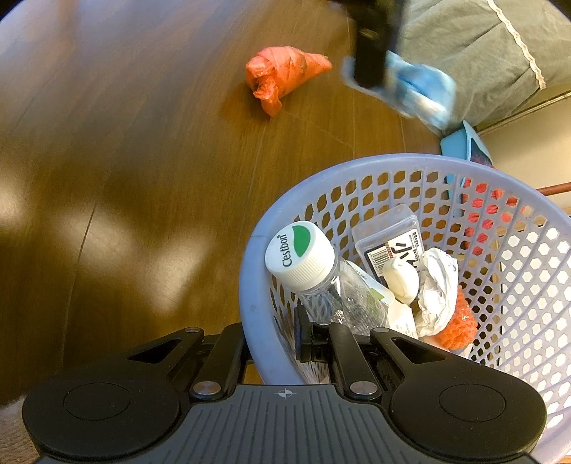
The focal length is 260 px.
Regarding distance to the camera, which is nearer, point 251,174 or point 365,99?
point 251,174

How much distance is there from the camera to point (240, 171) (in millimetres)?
272

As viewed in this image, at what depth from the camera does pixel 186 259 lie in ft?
0.761

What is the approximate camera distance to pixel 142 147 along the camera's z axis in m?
0.223

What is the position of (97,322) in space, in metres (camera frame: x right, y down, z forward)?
(-0.154, 0.055, 0.185)

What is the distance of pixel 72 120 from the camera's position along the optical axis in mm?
185

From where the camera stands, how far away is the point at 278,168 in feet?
0.973

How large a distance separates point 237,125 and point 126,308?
0.227m

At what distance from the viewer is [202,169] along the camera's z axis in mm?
251

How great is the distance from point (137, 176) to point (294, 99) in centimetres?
24.1

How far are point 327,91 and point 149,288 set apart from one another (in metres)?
0.391

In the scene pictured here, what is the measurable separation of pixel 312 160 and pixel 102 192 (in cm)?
24.8

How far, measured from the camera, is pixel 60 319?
6.60 inches

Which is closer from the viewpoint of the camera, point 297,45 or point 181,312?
point 181,312

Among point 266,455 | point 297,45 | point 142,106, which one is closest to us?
point 266,455

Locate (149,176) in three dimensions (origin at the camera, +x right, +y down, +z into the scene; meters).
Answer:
(-0.122, -0.078, 0.224)

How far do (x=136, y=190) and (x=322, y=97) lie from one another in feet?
1.022

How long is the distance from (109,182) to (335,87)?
15.16 inches

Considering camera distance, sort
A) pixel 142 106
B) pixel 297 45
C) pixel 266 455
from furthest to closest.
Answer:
pixel 297 45
pixel 142 106
pixel 266 455

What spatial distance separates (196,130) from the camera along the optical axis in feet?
0.830

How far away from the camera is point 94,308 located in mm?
185

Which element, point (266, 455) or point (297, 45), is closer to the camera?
point (266, 455)

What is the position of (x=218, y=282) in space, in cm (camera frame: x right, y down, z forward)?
(-5.6, 2.2, 24.4)
